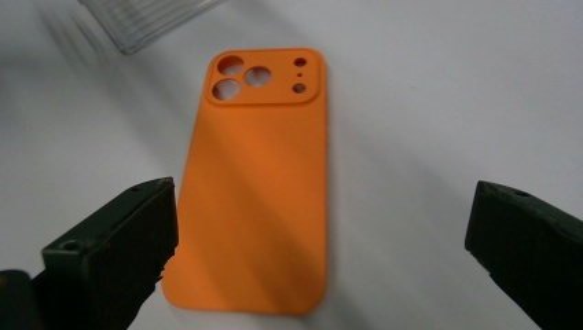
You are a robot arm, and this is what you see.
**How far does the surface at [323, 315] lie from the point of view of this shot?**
13.4cm

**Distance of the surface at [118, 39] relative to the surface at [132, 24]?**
1.8cm

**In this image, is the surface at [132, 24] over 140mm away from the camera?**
Yes

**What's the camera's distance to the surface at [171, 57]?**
21.7cm

